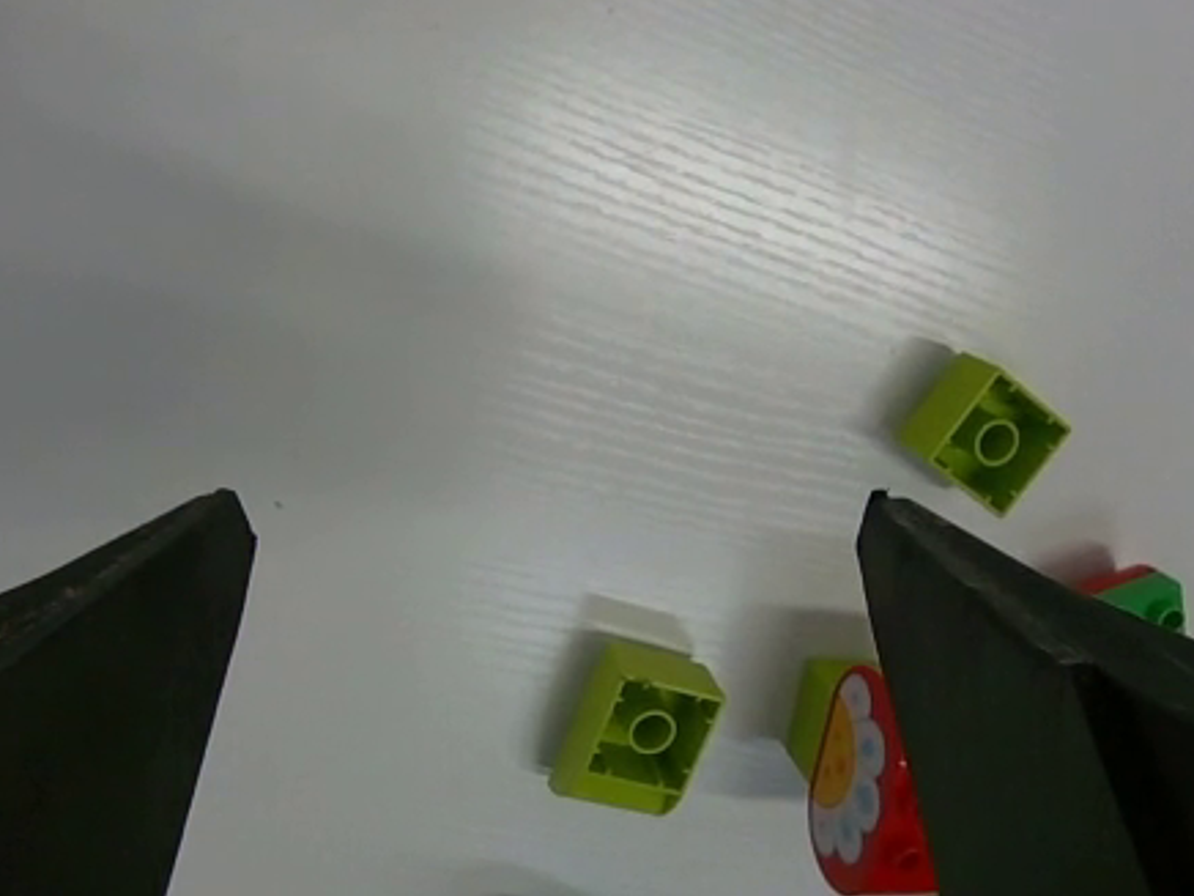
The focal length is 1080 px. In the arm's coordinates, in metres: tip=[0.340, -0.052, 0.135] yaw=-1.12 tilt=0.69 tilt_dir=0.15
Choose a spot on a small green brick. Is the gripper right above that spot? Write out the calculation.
Small green brick: pixel (987, 434)
Where the gripper would land: (449, 352)
Error right in the picture ≈ 0.145 m
Error up in the picture ≈ -0.027 m
Picture right, in the arm's axes = (cos(yaw), sin(yaw)) = (cos(-1.12), sin(-1.12)) = (0.436, -0.900)
Picture up, in the arm's axes = (-sin(yaw), cos(yaw)) = (0.900, 0.436)
Move = error right × picture right + error up × picture up = 0.145 × (0.436, -0.900) + (-0.027) × (0.900, 0.436) = (0.039, -0.142) m
Target = tip + move = (0.340, -0.052) + (0.039, -0.142) = (0.379, -0.194) m
Distance to move = √(0.039² + (-0.142)²) = 0.147 m
Lined up (within 0.02 m)? 0.147 ≥ 0.02, so no
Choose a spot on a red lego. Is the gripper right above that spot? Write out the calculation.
Red lego: pixel (866, 826)
Where the gripper would land: (449, 352)
Error right in the picture ≈ 0.096 m
Error up in the picture ≈ -0.120 m
Picture right, in the arm's axes = (cos(yaw), sin(yaw)) = (cos(-1.12), sin(-1.12)) = (0.436, -0.900)
Picture up, in the arm's axes = (-sin(yaw), cos(yaw)) = (0.900, 0.436)
Move = error right × picture right + error up × picture up = 0.096 × (0.436, -0.900) + (-0.120) × (0.900, 0.436) = (-0.066, -0.139) m
Target = tip + move = (0.340, -0.052) + (-0.066, -0.139) = (0.274, -0.191) m
Distance to move = √((-0.066)² + (-0.139)²) = 0.154 m
Lined up (within 0.02 m)? 0.154 ≥ 0.02, so no
